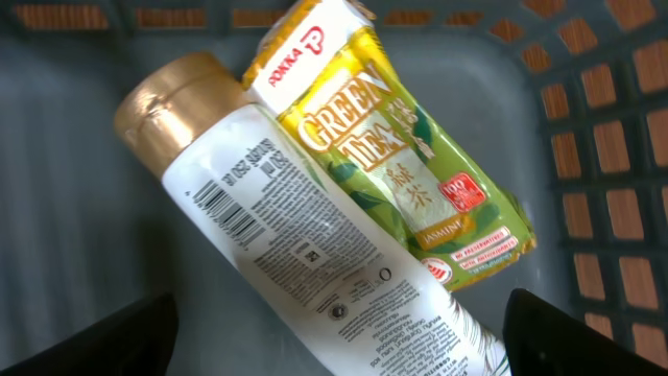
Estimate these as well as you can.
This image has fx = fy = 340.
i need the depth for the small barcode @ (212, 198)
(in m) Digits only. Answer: 0.114
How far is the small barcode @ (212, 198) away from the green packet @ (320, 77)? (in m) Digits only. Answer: 0.057
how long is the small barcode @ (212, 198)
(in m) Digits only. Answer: 0.025
